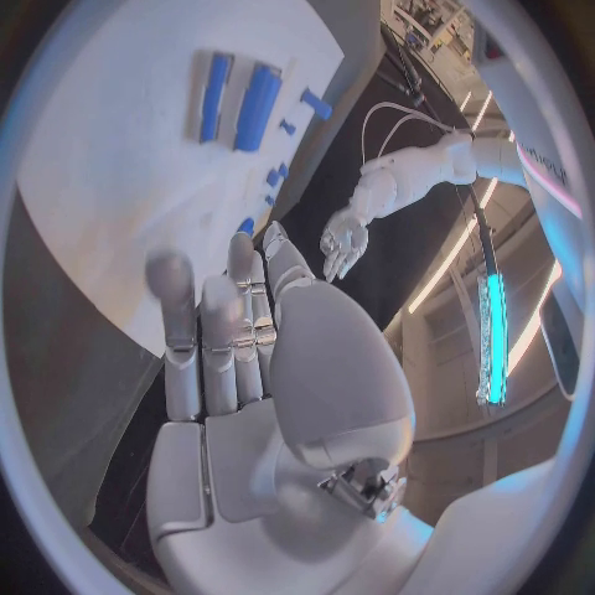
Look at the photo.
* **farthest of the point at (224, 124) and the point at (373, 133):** The point at (373, 133).
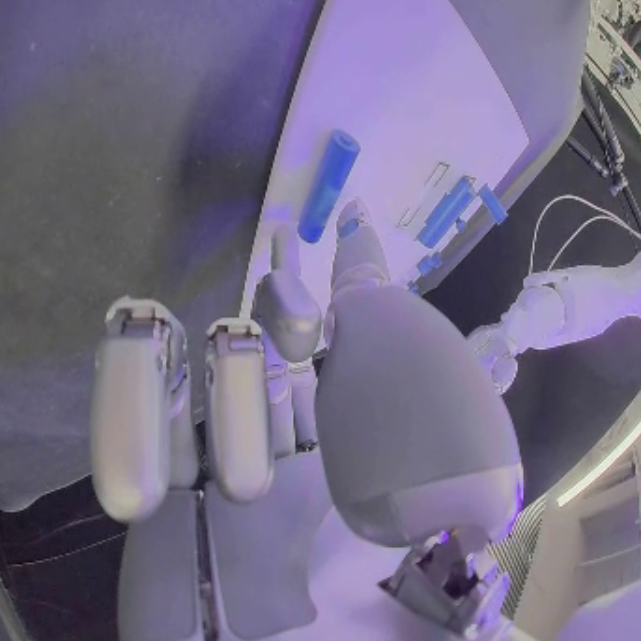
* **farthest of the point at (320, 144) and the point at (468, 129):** The point at (468, 129).
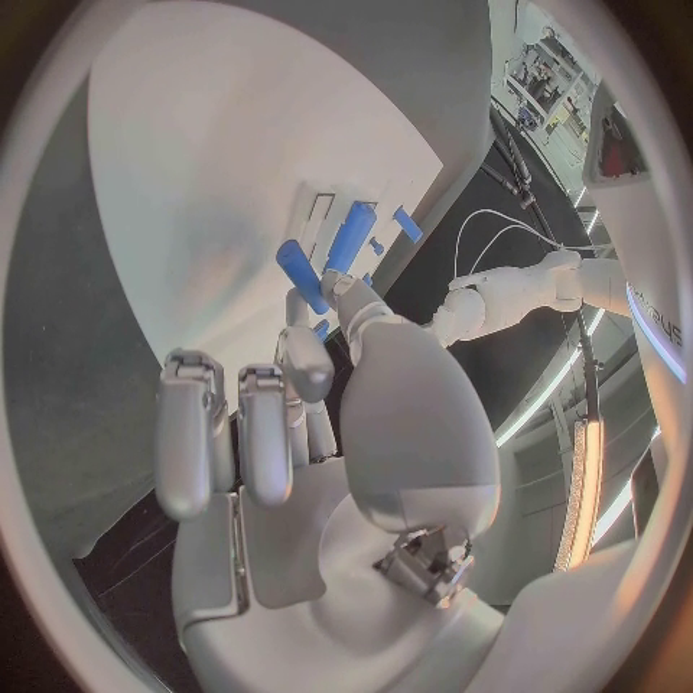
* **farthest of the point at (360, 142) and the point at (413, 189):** The point at (413, 189).
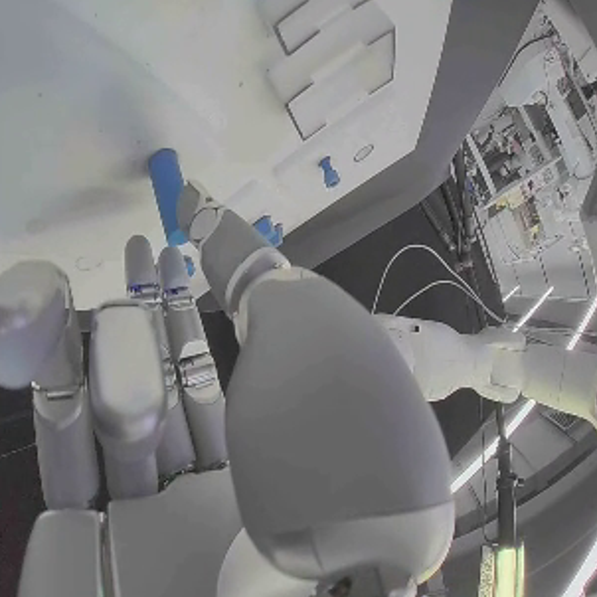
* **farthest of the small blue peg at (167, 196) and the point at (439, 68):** The point at (439, 68).
